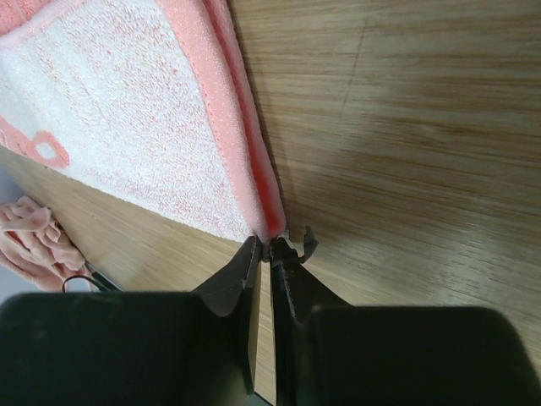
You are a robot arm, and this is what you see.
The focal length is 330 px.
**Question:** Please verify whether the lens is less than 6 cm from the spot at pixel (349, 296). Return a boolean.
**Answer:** false

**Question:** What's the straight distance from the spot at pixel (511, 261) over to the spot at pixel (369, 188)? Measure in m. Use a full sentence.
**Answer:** Between the spot at pixel (511, 261) and the spot at pixel (369, 188), the distance is 0.042 m.

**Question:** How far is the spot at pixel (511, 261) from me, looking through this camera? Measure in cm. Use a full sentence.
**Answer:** The spot at pixel (511, 261) is at a depth of 8.7 cm.

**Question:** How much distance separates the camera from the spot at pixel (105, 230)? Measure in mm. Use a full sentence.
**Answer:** The spot at pixel (105, 230) sits 378 mm from the camera.

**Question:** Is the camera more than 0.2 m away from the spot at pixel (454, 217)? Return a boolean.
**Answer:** false

